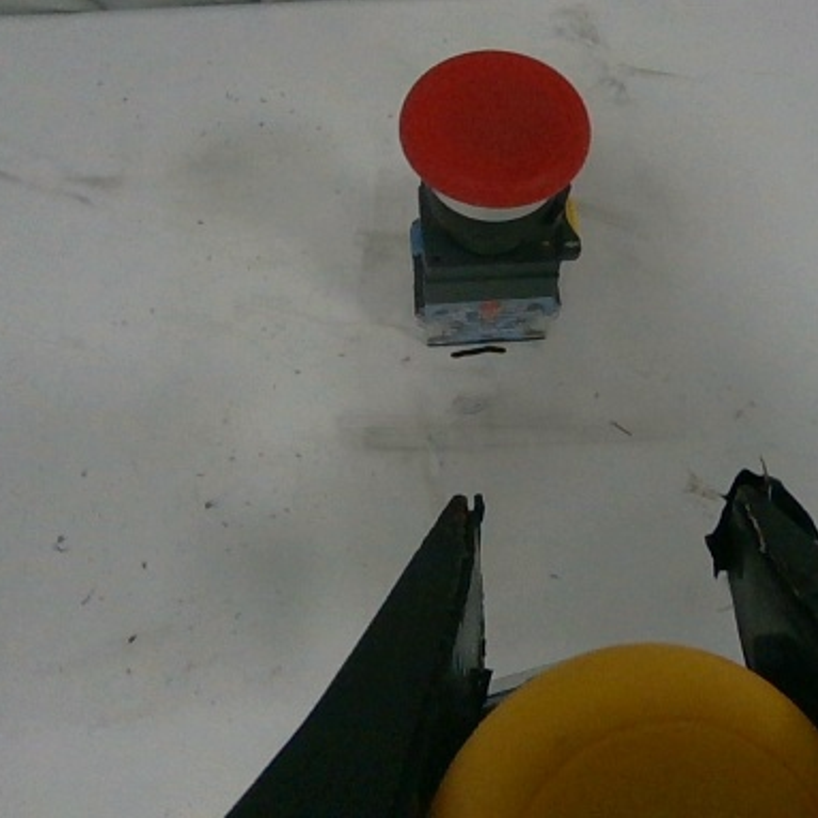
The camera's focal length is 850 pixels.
Say the yellow button near [637, 731] is blown leftward. Does it drift toward the middle or the edge of the image?
the middle
Sweeping your gaze down the frame from its upper edge, which would you notice first, the red-capped button near [494, 129] or the yellow button near [637, 731]?
the red-capped button
Starting a slow upward pan at the bottom of the picture, which would a viewer see before the other: the yellow button near [637, 731] or the red-capped button near [494, 129]?
the yellow button
Stretching a string straight from the camera to each, which of the yellow button near [637, 731] or the red-capped button near [494, 129] needs less string?
the yellow button
If the camera panned right, would the yellow button near [637, 731]'s distance from the centre of the view grow?
no
With only the camera's flash as light, would the red-capped button near [494, 129] receive less flash light than the yellow button near [637, 731]?
yes
